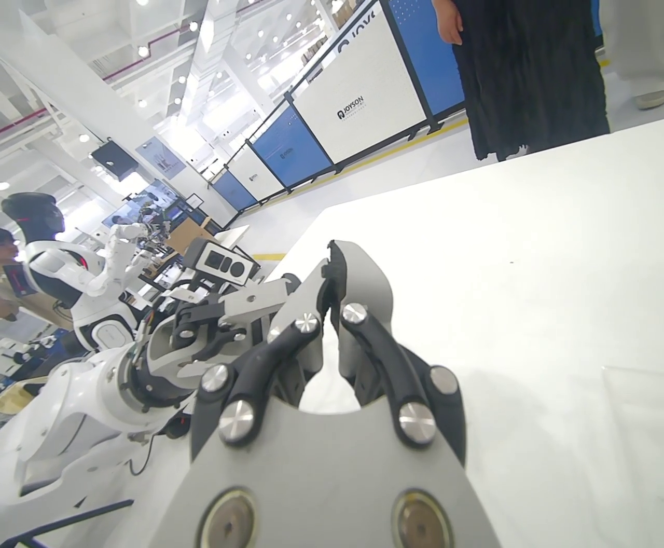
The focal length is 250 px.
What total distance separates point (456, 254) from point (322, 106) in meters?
2.818

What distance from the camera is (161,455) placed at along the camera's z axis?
1554mm

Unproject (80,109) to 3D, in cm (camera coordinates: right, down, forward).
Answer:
(-389.0, -232.7, 346.0)

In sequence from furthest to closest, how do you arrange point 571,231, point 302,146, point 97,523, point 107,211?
1. point 107,211
2. point 302,146
3. point 97,523
4. point 571,231

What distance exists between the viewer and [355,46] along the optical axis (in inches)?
78.25

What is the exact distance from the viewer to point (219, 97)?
4516 mm

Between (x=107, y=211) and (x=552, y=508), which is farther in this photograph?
(x=107, y=211)

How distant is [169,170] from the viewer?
436.0cm

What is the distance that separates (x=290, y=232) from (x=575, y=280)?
8.217 ft

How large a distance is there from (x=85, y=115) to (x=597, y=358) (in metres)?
5.762

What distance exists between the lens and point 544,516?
0.471 ft

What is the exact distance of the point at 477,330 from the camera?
9.48 inches

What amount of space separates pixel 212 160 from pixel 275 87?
1.921m

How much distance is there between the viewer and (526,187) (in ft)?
1.068

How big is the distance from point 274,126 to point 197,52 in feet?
8.732

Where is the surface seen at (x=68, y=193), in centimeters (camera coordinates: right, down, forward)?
(-442.9, -114.3, 377.5)

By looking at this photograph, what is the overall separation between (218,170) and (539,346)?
214.81 inches

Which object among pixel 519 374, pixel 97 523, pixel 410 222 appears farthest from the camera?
pixel 97 523

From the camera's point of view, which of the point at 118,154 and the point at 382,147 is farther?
the point at 118,154

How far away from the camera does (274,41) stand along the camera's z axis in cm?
414.8

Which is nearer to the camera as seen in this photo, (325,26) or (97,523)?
(97,523)

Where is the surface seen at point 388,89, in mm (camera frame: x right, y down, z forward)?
(481, -1569, 2119)

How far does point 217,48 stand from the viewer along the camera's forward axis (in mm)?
3969
